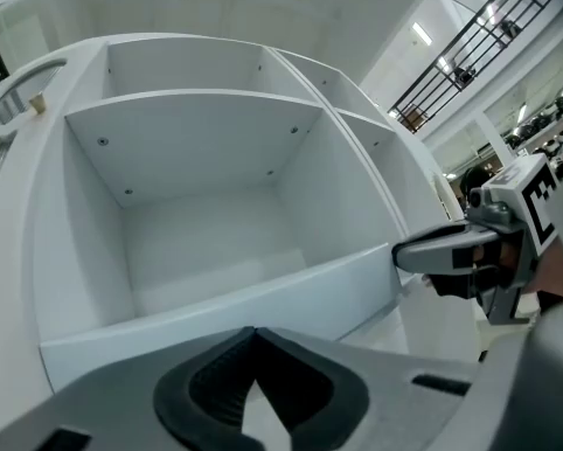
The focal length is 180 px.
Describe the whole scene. A wide-angle view looks into a white shelving unit with empty compartments. A gripper with dark fingertips fills the bottom edge, and another gripper with a black-and-white square marker reaches in from the right. Behind the unit is a bright indoor space with an upper level behind a dark railing.
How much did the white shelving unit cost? Can't tell from the photo
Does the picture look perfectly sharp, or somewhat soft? Somewhat soft
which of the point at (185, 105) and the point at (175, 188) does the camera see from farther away The point at (175, 188)
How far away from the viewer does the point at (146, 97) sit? ~0.153 m
